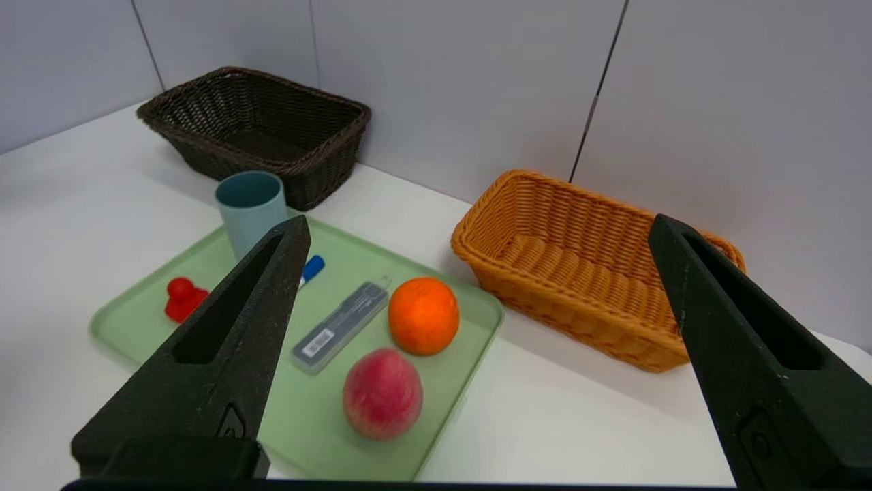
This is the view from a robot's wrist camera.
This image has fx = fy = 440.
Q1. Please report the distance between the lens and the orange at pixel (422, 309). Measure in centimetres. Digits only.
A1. 42.4

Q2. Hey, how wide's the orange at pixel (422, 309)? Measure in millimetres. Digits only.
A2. 70

